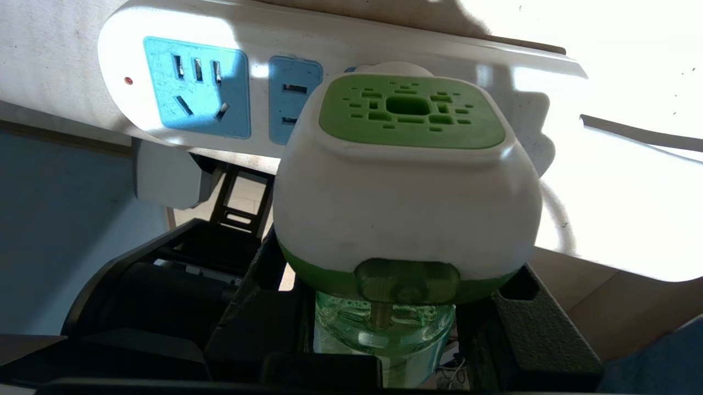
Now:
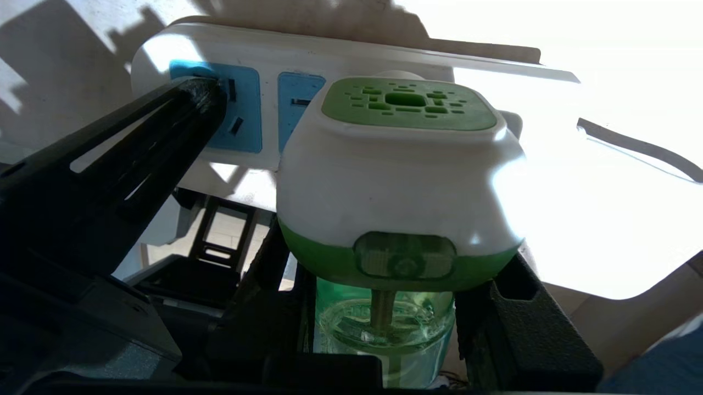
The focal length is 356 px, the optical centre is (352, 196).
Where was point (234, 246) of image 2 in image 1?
[255, 210]
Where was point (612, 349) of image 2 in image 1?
[642, 323]
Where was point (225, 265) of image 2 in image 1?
[246, 230]
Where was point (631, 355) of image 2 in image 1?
[662, 330]
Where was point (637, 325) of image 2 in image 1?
[672, 301]
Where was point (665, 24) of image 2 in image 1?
out of view
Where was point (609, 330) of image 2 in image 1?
[640, 304]
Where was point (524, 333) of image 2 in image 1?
on the gripper
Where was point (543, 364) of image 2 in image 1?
on the gripper
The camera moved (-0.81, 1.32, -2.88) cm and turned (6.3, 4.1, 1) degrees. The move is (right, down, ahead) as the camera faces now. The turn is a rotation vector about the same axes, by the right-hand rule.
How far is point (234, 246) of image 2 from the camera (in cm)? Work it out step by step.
In image 1: (255, 210)
Lens distortion: small
Without the rotation = (255, 210) rotated by (-6.3, -4.1, -1) degrees = (226, 252)
Shift in x = 226 - 234 = -8 px, too small to triangulate
Depth ≈ 82.4 cm
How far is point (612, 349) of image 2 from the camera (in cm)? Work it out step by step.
In image 1: (642, 323)
Lens distortion: small
Without the rotation = (642, 323) rotated by (-6.3, -4.1, -1) degrees = (616, 356)
Shift in y = 356 - 349 = 7 px, too small to triangulate
Depth ≈ 139.4 cm
